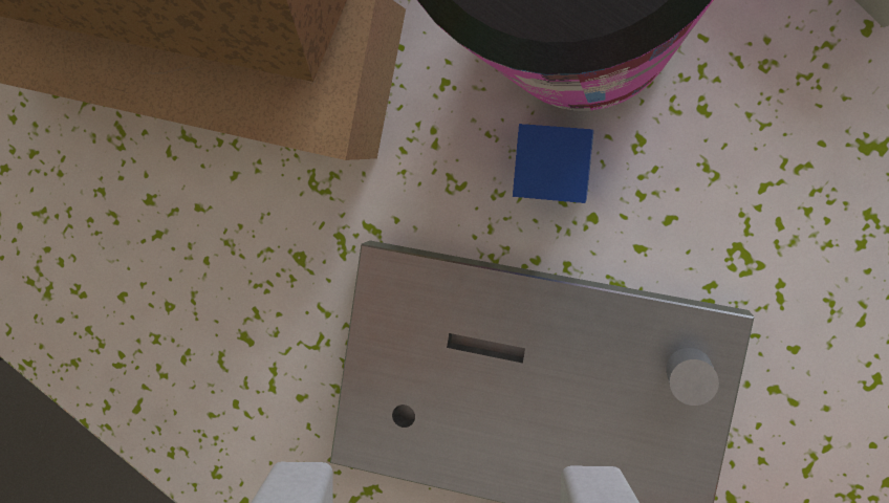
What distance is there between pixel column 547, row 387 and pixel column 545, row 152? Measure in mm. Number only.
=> 70
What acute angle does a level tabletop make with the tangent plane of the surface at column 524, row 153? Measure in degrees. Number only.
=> 0
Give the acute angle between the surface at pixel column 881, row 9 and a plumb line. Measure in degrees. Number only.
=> 0
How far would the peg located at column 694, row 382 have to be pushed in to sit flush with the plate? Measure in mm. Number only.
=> 14
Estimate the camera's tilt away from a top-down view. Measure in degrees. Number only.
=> 13
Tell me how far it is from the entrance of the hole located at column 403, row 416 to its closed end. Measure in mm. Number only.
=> 7
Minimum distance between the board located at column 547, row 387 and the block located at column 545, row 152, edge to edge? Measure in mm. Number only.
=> 23
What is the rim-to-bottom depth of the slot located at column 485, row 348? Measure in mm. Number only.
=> 7
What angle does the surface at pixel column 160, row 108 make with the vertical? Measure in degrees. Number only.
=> 90
